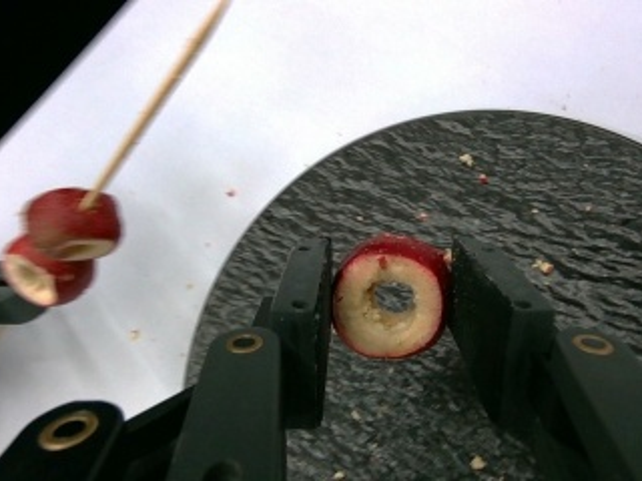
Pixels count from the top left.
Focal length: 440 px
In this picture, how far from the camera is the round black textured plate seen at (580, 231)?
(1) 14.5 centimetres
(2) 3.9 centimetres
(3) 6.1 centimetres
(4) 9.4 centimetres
1
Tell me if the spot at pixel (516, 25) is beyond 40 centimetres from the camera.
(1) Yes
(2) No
2
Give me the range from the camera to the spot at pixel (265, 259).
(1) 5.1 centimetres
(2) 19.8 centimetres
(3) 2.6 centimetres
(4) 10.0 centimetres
2
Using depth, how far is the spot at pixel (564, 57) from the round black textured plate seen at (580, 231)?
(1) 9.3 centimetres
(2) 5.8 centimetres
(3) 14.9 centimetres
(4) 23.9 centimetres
1
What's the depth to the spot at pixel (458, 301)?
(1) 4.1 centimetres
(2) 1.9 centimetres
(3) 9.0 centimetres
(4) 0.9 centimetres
3
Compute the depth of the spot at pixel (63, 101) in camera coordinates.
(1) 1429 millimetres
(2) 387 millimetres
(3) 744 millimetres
2
